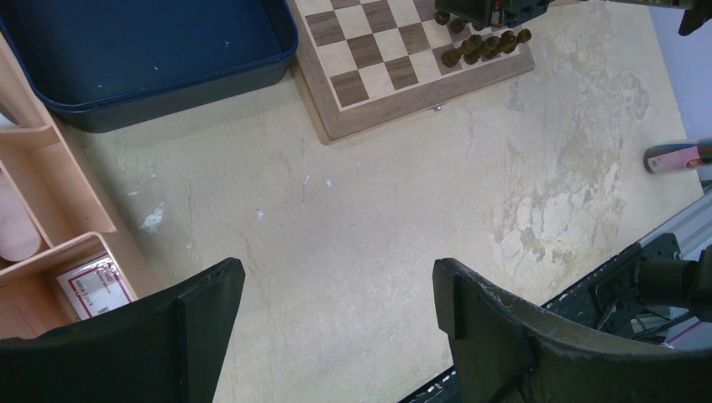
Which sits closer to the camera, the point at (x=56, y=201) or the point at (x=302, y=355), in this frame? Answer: point at (x=56, y=201)
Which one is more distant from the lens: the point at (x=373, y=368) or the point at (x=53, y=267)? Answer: point at (x=373, y=368)
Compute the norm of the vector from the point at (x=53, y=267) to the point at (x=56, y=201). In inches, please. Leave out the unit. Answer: 1.9
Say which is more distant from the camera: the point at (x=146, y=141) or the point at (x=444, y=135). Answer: point at (x=444, y=135)
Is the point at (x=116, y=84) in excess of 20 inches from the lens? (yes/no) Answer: No.
